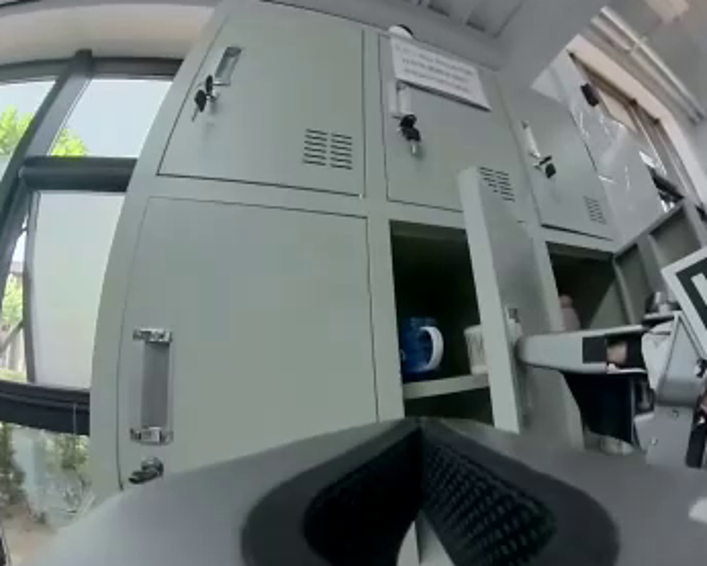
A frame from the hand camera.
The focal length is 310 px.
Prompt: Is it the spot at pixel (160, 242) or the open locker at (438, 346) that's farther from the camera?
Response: open locker at (438, 346)

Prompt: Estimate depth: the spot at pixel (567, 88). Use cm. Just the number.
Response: 176.0

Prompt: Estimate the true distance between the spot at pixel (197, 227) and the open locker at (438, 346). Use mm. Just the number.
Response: 331

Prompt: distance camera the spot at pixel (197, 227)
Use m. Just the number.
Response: 0.335

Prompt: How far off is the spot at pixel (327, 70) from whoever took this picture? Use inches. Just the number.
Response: 18.1

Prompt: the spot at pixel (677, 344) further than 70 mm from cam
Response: Yes

